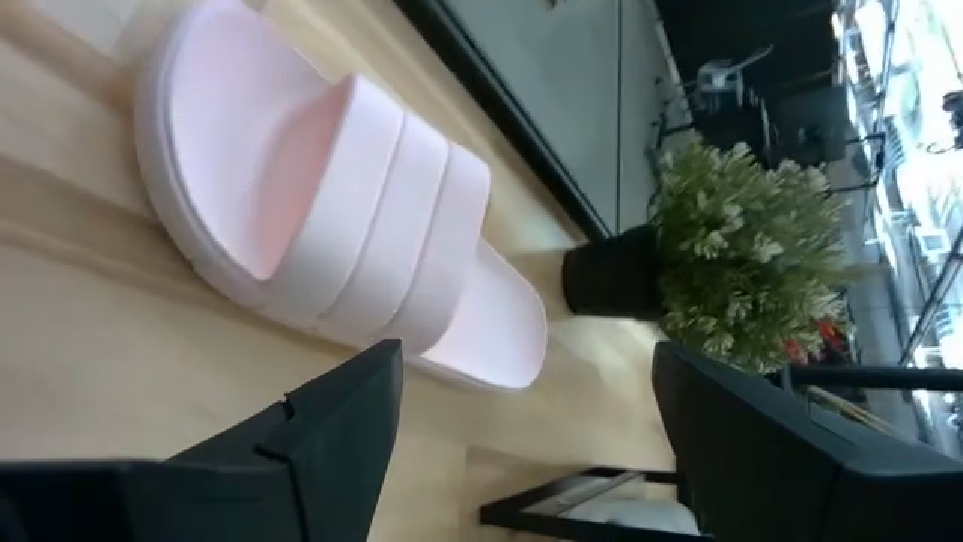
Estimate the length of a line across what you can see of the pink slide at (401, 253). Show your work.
Physical size ≈ 22.3 cm
Opposite edges: (138, 90), (545, 342)
Apparent size = √((545 - 138)² + (342 - 90)²) = 479 px
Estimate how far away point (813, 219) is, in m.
0.315
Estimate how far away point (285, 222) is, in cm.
16.2
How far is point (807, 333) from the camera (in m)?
0.322
